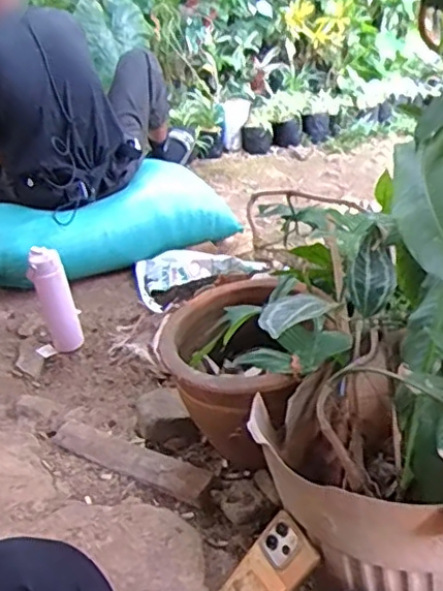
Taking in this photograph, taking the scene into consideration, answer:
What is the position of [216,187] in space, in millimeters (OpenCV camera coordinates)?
(-20, -396, 2300)

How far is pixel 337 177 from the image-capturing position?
238.1 cm

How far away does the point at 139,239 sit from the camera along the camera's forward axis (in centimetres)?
171.1

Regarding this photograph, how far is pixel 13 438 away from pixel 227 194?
133.3 cm

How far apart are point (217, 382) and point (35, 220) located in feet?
2.949

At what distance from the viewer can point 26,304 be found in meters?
1.623

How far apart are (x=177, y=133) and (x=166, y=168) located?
466mm

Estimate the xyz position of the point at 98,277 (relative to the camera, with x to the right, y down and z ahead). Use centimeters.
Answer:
(-34.1, -5.0, 173.0)

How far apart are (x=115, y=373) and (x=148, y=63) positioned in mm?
1020

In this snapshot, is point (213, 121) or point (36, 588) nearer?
point (36, 588)

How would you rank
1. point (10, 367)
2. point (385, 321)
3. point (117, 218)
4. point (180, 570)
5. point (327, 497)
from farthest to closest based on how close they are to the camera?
point (117, 218) → point (10, 367) → point (385, 321) → point (180, 570) → point (327, 497)

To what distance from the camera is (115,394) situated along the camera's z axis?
4.318 feet

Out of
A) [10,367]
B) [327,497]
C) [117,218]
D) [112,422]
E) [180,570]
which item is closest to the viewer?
[327,497]

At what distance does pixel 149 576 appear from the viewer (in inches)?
34.14

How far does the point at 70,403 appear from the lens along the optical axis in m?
1.297

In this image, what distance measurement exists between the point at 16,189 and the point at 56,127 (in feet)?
0.673

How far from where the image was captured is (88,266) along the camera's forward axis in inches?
66.26

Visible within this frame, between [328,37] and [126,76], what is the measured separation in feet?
3.941

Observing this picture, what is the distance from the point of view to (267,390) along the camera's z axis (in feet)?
3.012

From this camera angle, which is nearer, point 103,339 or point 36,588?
point 36,588

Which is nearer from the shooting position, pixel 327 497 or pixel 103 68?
pixel 327 497

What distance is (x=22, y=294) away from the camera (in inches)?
64.39

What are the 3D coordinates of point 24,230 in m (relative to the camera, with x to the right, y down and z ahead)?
(-0.512, -0.168, 1.608)
